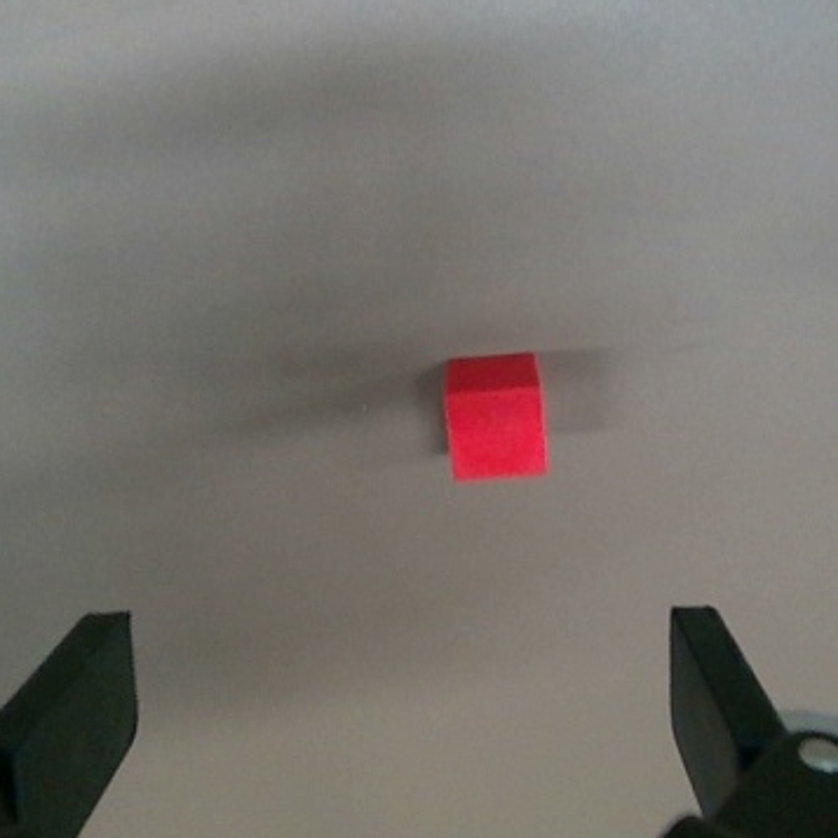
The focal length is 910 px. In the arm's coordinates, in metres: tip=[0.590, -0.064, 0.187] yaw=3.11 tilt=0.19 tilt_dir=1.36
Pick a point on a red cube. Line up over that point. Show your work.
Red cube: at (491, 393)
Where the gripper would land: (446, 296)
Gap right in the image ≈ 0.017 m
Gap up in the image ≈ -0.026 m
Image right, in the arm's axes = (cos(yaw), sin(yaw)) = (cos(3.11), sin(3.11)) = (-1.000, 0.032)
Image up, in the arm's axes = (-sin(yaw), cos(yaw)) = (-0.032, -1.000)
Move = gap right · image right + gap up · image up = 0.017 · (-1.000, 0.032) + (-0.026) · (-0.032, -1.000) = (-0.016, 0.027) m
Target = tip + move = (0.590, -0.064) + (-0.016, 0.027) = (0.574, -0.037) m
Distance to move = √((-0.016)² + 0.027²) = 0.031 m
Lined up to begin with (within 0.02 m)? 0.031 ≥ 0.02, so no
